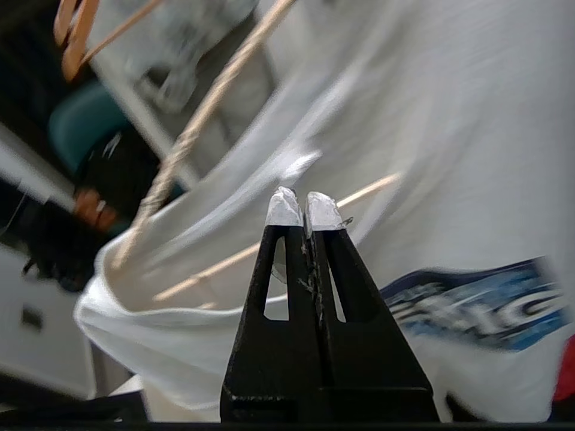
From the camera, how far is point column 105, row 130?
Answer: 963 mm
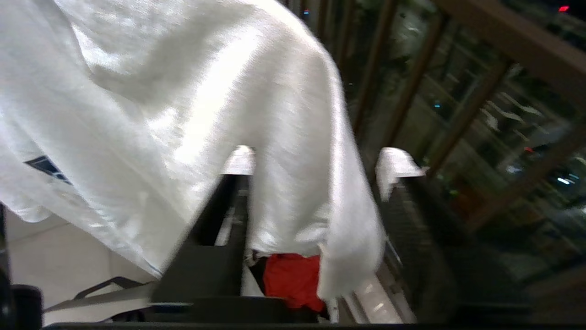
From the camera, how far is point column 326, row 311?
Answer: 861 mm
